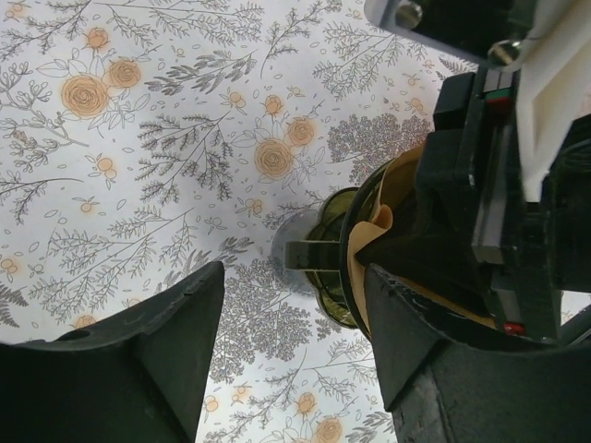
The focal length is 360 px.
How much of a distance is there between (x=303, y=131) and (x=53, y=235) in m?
0.254

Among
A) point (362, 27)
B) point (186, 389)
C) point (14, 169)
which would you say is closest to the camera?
point (186, 389)

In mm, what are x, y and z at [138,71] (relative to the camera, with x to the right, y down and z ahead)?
(-151, -146, 339)

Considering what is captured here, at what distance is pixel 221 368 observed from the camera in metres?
0.344

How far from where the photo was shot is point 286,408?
1.168ft

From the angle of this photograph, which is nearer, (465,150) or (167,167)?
(465,150)

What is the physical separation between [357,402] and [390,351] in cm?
30.6

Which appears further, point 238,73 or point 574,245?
point 238,73

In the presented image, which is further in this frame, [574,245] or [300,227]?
[300,227]

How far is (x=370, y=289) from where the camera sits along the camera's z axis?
0.137 m

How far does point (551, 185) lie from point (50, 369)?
12.0 cm

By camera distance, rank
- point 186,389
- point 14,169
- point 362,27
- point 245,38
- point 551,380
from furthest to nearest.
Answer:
1. point 362,27
2. point 245,38
3. point 14,169
4. point 186,389
5. point 551,380

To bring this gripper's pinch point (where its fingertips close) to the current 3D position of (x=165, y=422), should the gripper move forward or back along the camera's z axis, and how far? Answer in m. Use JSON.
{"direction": "back", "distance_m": 0.064}

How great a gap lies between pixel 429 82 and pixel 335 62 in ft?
0.379

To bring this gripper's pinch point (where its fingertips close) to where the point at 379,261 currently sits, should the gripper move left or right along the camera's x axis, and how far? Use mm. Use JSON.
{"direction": "right", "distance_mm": 38}

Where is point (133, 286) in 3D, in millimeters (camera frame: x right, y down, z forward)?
(-150, 57, 329)

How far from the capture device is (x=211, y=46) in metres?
0.357

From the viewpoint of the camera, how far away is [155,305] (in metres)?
0.095

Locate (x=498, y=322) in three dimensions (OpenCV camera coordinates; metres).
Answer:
(0.081, 0.039, 0.144)

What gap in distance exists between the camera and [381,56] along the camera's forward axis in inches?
15.77

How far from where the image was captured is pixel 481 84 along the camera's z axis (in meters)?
0.113

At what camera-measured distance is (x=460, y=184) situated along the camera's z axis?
0.329ft

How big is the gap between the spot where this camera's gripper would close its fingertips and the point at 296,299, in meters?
0.222

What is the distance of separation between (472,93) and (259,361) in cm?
31.0

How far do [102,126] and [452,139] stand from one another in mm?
323

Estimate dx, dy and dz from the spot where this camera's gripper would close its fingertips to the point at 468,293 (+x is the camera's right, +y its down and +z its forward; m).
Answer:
(0.077, 0.011, 0.006)

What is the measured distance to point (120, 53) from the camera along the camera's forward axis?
336 millimetres
